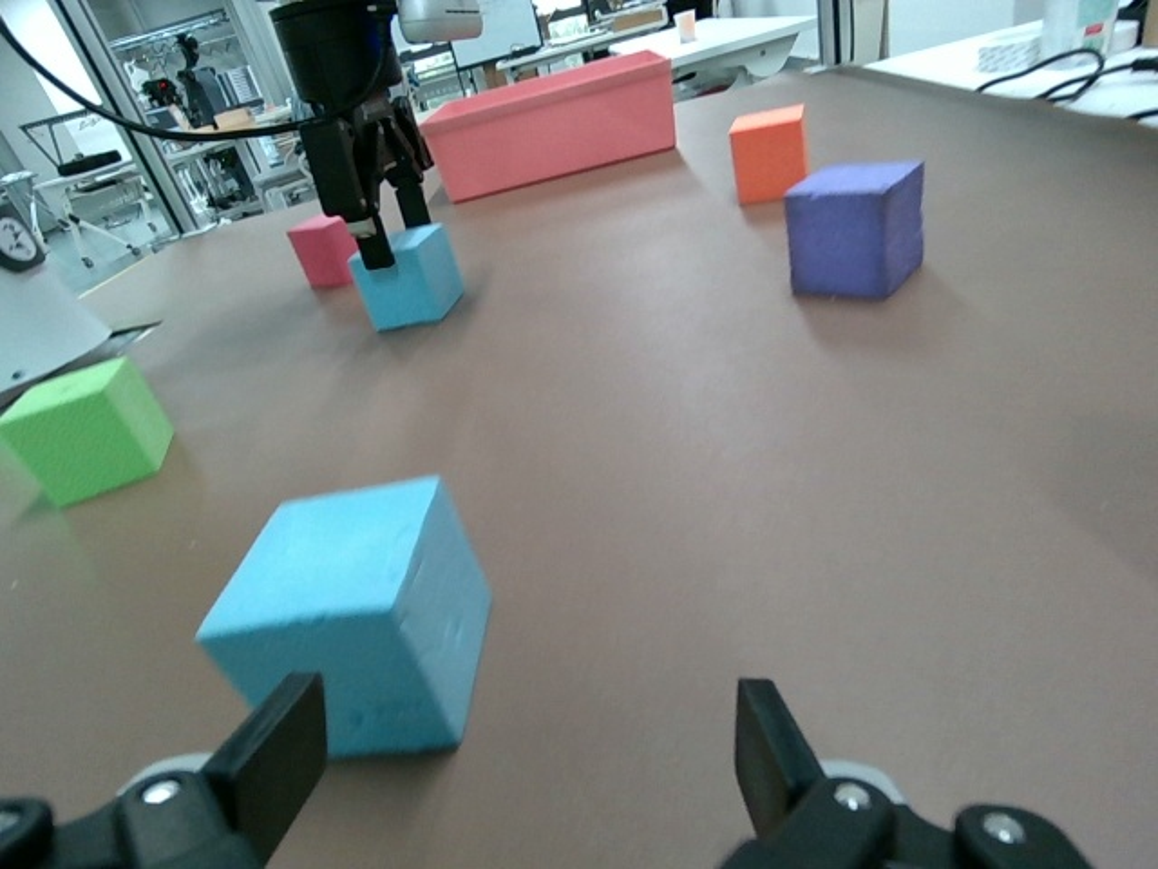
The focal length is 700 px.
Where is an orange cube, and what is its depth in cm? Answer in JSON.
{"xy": [769, 158], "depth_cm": 60.1}
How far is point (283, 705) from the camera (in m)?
0.132
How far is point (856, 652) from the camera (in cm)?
21.1
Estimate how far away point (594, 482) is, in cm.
31.8
